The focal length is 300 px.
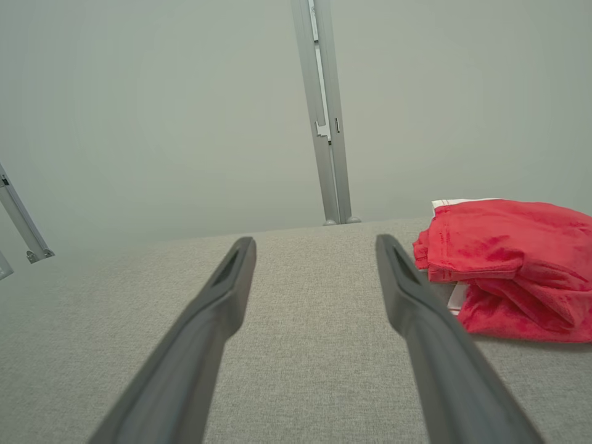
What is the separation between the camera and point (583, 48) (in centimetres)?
56.6

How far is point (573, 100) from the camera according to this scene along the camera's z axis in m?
0.608

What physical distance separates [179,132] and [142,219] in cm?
31.2

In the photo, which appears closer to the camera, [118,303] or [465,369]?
[465,369]

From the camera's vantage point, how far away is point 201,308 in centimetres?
7.9

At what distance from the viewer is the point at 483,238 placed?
0.872ft

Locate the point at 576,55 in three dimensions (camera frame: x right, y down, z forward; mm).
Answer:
(570, -339, 574)

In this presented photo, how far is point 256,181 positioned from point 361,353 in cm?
61.8

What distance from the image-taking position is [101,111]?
0.810 metres

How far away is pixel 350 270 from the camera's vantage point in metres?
0.370

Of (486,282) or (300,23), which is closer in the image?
(486,282)

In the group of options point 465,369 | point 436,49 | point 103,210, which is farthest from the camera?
point 103,210

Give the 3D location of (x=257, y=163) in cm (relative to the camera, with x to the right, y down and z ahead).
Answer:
(-9.8, -15.1, 79.6)

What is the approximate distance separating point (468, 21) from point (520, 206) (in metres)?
0.493

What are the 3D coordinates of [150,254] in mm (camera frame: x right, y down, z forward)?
(-250, 56, 531)

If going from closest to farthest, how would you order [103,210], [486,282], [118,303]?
[486,282], [118,303], [103,210]

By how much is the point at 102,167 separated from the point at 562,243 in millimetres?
1023

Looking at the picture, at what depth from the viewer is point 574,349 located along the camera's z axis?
226mm

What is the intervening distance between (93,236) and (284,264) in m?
0.872

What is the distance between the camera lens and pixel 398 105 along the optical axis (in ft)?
2.240

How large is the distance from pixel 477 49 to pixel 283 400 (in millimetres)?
731

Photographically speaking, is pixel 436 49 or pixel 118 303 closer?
pixel 118 303

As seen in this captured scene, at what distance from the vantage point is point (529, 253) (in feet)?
0.730
